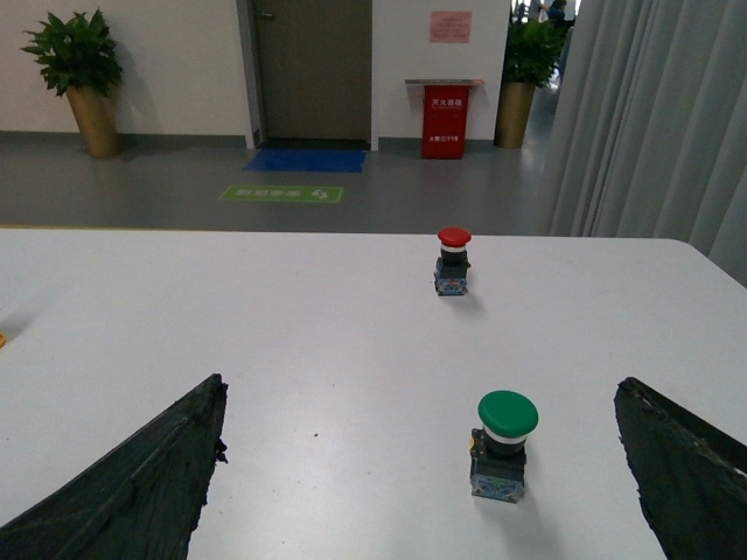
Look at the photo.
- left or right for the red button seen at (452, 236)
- right
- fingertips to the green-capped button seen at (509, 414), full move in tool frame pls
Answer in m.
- right: 0.074 meters, down: 0.141 meters, forward: 0.131 meters
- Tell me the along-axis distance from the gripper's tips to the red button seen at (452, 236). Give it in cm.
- 40.8 centimeters
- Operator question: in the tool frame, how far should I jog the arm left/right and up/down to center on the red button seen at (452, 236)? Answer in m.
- right: 0.078 meters, down: 0.145 meters
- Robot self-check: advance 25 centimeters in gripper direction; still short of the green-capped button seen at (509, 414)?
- no
